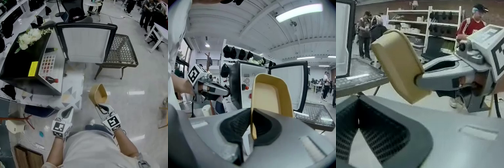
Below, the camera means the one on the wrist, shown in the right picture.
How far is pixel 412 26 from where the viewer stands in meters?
4.240

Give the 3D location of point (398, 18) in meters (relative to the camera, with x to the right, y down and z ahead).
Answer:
(-0.675, -2.524, 4.137)

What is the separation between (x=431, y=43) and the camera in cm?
404.6

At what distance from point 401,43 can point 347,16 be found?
0.460 m

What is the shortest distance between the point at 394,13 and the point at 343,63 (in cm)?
444.6

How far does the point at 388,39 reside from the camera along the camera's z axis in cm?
19.1

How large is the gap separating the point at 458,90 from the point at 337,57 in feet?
1.839

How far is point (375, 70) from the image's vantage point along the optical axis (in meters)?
1.169

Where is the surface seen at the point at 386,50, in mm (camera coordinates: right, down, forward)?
(-56, -58, 194)

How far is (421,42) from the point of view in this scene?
167.24 inches

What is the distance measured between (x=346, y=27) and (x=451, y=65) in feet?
1.691

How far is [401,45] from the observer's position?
20.1 cm

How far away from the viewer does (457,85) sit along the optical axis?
22.8 centimetres

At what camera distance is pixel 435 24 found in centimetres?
385.6

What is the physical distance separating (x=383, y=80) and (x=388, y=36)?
91.9 centimetres

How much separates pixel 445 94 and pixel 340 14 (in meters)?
0.552

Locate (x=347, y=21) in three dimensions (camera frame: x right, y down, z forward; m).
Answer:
(-0.343, -0.302, 0.437)

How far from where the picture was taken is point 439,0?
12.355 ft
